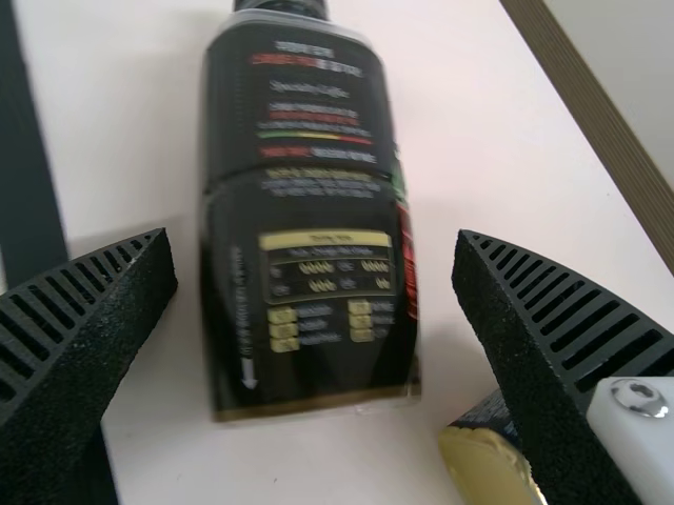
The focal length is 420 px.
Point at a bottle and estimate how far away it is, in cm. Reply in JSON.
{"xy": [306, 210], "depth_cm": 10.5}
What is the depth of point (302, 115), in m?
0.116
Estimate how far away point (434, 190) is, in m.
0.212
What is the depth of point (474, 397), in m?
0.176
